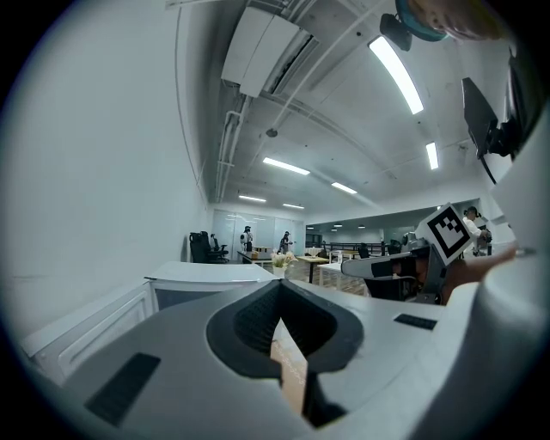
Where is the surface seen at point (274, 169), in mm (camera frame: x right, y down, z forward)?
(-89, -1697, 4369)

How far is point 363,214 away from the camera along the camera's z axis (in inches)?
192.04

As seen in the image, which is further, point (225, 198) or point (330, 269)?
point (225, 198)

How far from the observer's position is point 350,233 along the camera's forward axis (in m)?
5.816

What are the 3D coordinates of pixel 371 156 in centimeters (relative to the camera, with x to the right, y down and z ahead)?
(249.8, -162.6, 279.8)

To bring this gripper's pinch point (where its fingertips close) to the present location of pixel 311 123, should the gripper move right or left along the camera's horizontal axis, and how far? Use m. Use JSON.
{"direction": "right", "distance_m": 0.721}

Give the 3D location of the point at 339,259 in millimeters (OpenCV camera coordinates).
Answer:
(1078, 715, 2083)

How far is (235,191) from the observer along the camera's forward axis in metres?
5.468

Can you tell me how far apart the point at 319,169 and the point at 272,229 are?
3151 mm

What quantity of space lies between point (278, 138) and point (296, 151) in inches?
26.23

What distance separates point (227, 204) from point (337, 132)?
4.711 m

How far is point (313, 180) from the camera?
4761 millimetres

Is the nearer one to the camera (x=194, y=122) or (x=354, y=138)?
(x=194, y=122)

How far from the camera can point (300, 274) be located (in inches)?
154.35

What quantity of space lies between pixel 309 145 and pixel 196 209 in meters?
3.176

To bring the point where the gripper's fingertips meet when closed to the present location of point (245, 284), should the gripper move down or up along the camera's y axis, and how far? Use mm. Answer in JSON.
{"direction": "down", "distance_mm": 166}

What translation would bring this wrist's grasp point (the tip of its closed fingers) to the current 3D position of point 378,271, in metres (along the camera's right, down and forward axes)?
(0.125, 0.018, 0.028)

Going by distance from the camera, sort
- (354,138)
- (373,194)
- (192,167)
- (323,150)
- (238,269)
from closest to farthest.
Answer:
(238,269), (192,167), (354,138), (323,150), (373,194)

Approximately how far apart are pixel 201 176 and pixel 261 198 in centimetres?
330.1

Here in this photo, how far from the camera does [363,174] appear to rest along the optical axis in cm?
386.0

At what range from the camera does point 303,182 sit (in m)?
5.070

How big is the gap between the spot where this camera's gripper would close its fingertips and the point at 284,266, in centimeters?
67.5

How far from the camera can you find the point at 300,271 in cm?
425.1

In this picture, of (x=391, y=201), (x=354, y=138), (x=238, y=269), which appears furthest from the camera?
(x=391, y=201)

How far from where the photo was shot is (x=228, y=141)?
195.7 cm

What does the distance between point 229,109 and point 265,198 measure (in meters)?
4.046

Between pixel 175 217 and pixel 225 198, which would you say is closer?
pixel 175 217
